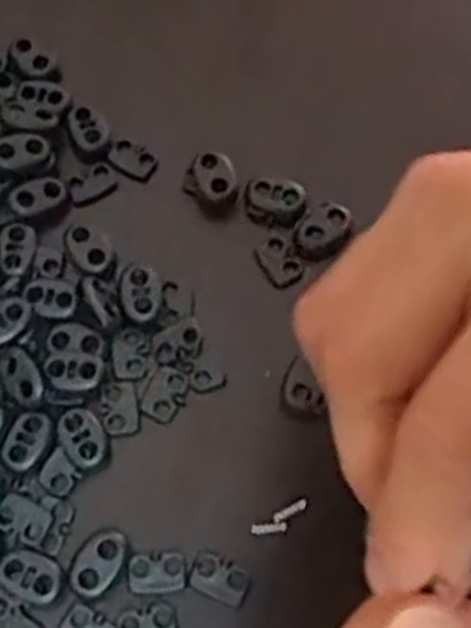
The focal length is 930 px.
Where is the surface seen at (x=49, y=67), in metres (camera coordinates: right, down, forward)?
(-0.072, -0.095, 0.350)

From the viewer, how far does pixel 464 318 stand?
19.6 cm

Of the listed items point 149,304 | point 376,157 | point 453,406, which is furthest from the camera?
point 376,157

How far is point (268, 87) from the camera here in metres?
0.414

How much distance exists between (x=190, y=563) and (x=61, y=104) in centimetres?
17.2

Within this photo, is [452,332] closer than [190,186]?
Yes

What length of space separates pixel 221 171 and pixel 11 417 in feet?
0.372

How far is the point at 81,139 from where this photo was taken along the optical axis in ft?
1.131

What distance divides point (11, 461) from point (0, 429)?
11mm

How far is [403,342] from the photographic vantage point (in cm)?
19.9

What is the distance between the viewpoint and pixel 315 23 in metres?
0.396

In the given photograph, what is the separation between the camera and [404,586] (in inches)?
8.24

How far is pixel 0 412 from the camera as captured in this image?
0.998ft

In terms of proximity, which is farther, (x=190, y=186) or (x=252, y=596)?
(x=190, y=186)

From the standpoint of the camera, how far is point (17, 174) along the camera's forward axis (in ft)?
1.080

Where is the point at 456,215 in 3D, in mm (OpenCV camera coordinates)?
(45, -20, 191)

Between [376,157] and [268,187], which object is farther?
[376,157]

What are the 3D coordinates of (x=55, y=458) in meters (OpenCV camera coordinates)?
(-0.059, 0.047, 0.303)

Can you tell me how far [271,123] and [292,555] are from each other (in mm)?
204

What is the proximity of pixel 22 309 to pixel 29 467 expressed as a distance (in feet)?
0.172

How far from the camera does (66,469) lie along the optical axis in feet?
0.992

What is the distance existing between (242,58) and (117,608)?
0.788 ft

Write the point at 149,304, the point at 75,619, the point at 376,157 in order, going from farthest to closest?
1. the point at 376,157
2. the point at 149,304
3. the point at 75,619
